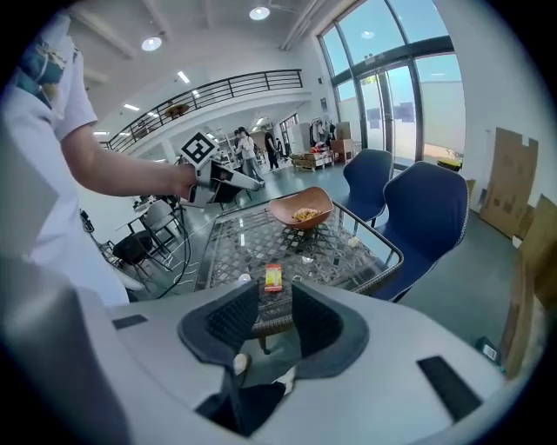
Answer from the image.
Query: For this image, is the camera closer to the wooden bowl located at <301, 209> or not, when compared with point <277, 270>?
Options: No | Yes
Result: No
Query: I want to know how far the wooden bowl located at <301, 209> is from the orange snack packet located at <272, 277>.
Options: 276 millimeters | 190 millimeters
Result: 276 millimeters
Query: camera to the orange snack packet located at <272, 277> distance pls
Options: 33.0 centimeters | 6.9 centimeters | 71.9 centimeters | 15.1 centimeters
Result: 33.0 centimeters
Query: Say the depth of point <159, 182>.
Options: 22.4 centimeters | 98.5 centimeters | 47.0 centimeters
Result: 22.4 centimeters
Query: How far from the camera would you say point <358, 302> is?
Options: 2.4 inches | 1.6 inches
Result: 2.4 inches
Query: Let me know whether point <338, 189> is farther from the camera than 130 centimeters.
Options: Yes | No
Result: Yes
